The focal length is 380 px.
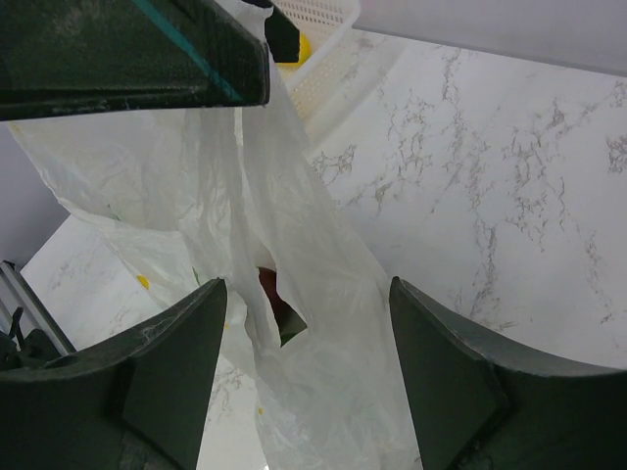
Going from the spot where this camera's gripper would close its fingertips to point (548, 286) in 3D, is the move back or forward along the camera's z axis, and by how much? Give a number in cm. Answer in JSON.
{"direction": "forward", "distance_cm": 24.5}

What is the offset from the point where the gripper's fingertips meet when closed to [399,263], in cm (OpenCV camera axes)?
(10.7, 1.3, 31.1)

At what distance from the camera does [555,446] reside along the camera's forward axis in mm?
55

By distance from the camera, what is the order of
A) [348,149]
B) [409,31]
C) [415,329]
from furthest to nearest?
[409,31]
[348,149]
[415,329]

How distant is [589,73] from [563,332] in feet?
1.124

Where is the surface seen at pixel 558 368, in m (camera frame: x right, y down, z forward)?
(0.044, 0.024, 0.067)

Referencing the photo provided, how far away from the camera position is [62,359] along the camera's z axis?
0.260ft

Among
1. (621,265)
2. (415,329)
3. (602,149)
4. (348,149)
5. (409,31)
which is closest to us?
(415,329)

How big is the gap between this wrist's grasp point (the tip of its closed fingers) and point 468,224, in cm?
35.8

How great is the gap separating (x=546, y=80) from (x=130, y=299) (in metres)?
0.663

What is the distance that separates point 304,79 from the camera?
20.82 inches

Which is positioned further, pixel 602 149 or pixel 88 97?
pixel 602 149

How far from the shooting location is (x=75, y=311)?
1.981ft

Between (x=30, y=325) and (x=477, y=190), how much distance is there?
0.710 metres

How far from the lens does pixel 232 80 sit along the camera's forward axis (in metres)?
0.084

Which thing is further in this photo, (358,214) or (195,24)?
(358,214)

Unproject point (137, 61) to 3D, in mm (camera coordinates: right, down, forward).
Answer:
(-37, -37, 81)

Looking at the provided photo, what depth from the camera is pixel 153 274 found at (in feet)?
0.782

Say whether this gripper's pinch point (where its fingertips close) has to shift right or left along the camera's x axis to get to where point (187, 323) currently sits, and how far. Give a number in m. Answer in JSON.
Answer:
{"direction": "left", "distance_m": 0.032}

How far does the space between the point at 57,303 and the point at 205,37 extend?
2.278ft

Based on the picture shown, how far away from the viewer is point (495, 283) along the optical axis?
0.412 metres

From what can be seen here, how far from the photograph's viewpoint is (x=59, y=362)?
7.9 centimetres

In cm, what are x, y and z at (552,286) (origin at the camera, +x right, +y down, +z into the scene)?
(24.8, 5.2, 39.2)

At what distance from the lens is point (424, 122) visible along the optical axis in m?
0.539

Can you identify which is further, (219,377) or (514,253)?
(219,377)

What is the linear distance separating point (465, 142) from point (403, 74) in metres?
0.169

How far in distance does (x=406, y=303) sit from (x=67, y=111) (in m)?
0.107
